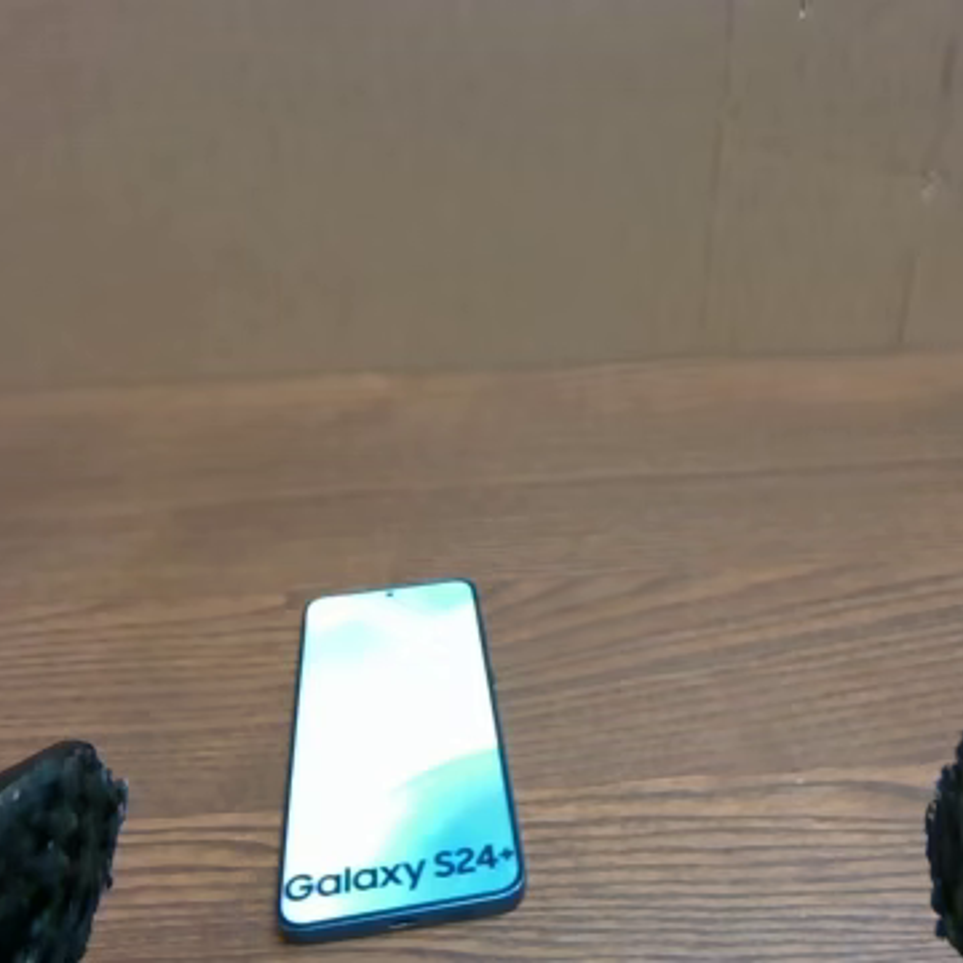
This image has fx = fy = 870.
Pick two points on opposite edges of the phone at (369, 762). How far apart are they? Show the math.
True span ~ 7.4 cm
Endpoints: (289, 773), (501, 744)
Span in pixels = sqrt((501 - 289)**2 + (773 - 744)**2) = 214 px
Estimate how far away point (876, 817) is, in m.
0.288
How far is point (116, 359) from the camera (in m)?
0.607
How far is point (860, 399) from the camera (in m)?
0.561
